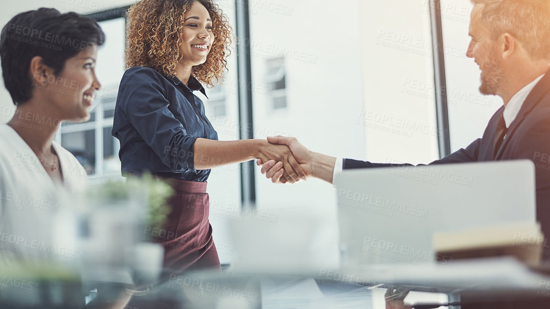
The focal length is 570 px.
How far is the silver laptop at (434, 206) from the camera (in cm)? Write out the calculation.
Edges: (338, 219), (535, 207)
Real size ~ 31.9 cm
Size in the image = sqrt((535 - 338)**2 + (219 - 207)**2) = 197 px
Depth = focal length * real size / size in the image = 570 * 31.9 / 197 = 92.3 cm
